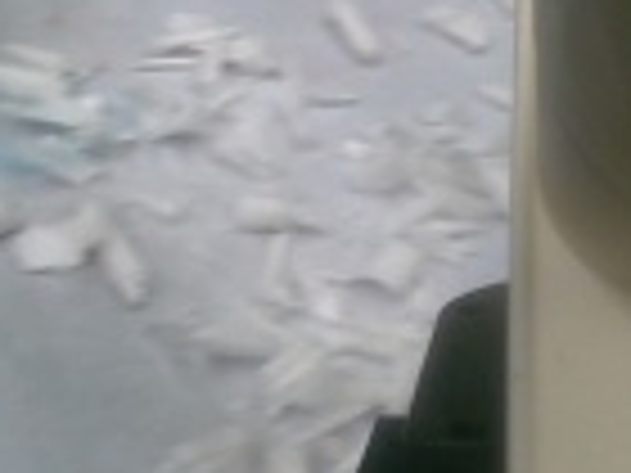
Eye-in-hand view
Q1. What's the range from the camera to the surface at (196, 470)? In inches, please. Just the number.
A1. 9.5

Q2. What distance separates the surface at (529, 340) from the surface at (196, 470)? In inches, please. Just the number.
A2. 6.8

Q3. the depth at the surface at (489, 24)? In inches, please. Just the number.
A3. 14.5

Q4. Which is nearer to the camera, would you say: the surface at (443, 177) or the surface at (24, 452)?
A4. surface at (24, 452)

